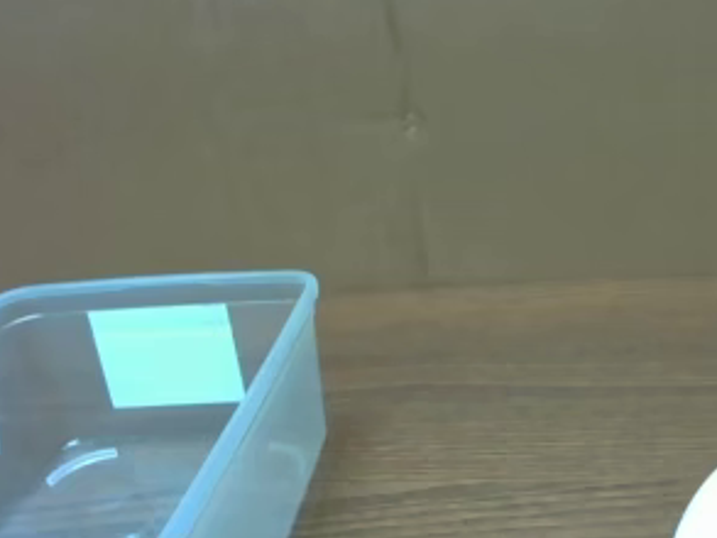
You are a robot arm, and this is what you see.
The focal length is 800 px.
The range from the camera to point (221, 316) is 462 mm.
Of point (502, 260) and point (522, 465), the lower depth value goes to point (522, 465).
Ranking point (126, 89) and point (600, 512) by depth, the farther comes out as point (126, 89).
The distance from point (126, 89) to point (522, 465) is 421 mm.
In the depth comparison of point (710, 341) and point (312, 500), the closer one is point (312, 500).
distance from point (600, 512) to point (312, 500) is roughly 149 mm
